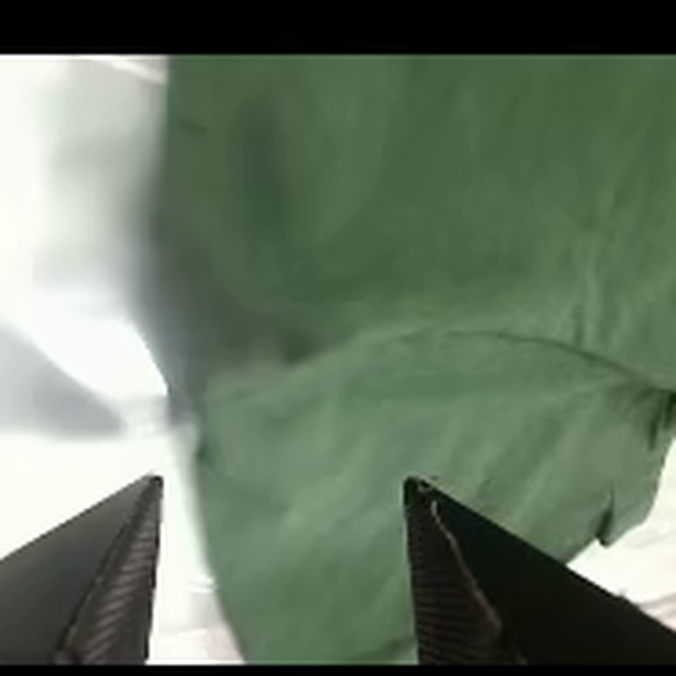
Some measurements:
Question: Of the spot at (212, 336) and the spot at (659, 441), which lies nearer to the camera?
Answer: The spot at (212, 336) is closer to the camera.

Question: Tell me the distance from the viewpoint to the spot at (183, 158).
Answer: I'd say 15.1 cm.

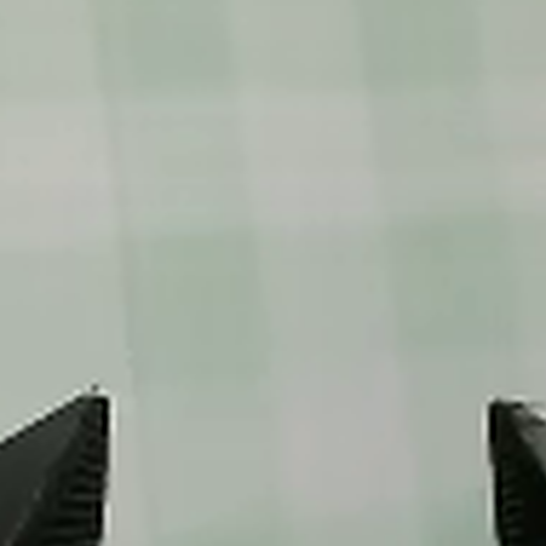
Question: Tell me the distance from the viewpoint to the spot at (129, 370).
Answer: I'd say 36.7 cm.

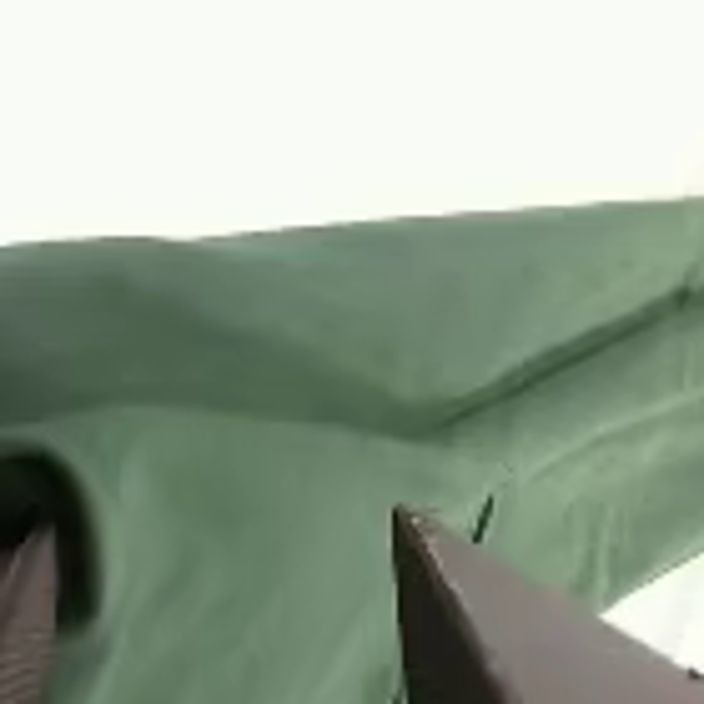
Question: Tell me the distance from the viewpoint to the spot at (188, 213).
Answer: I'd say 23.6 cm.

